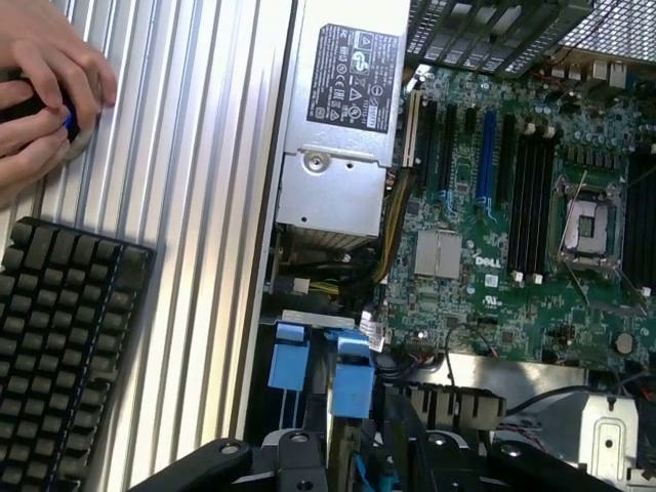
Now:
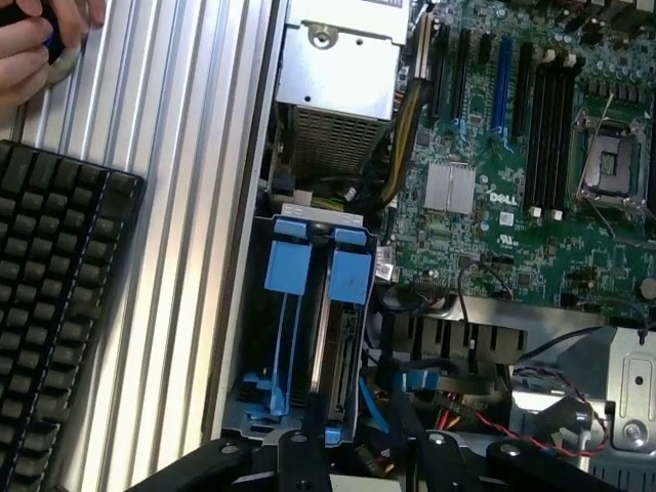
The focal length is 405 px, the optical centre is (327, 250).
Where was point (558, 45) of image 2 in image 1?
[538, 116]
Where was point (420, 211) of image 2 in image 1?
[410, 276]
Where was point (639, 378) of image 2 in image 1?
[608, 441]
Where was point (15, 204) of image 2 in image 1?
[38, 280]
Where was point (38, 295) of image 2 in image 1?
[60, 364]
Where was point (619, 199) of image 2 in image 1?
[596, 260]
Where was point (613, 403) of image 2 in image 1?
[585, 465]
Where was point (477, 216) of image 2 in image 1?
[463, 279]
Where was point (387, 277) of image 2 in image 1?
[379, 348]
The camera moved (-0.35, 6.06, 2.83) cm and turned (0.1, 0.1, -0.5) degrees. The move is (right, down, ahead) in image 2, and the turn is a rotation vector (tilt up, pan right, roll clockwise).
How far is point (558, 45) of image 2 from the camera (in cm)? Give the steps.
In image 1: (538, 116)
Lens distortion: small
Without the rotation = (538, 116) rotated by (-0.1, -0.1, 0.5) degrees = (538, 119)
Disparity in y = 119 - 45 = 74 px
Pixels from centre = 119 - 250 = -131 px
Depth = (focal length * move down - pixels from centre * move ahead) / disparity = (405 * 6.06 - (-131) * 2.83) / 74 = (2454.3 - (-370.73)) / 74 = 2825.03 / 74 = 38.2 cm
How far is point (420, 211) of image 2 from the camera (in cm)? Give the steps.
In image 1: (410, 276)
Lens distortion: small
Without the rotation = (410, 276) rotated by (-0.1, -0.1, 0.5) degrees = (409, 277)
Disparity in y = 277 - 211 = 66 px
Pixels from centre = 277 - 250 = 27 px
Depth = (focal length * move down - pixels from centre * move ahead) / disparity = (405 * 6.06 - 27 * 2.83) / 66 = (2454.3 - 76.41) / 66 = 2377.89 / 66 = 36.0 cm
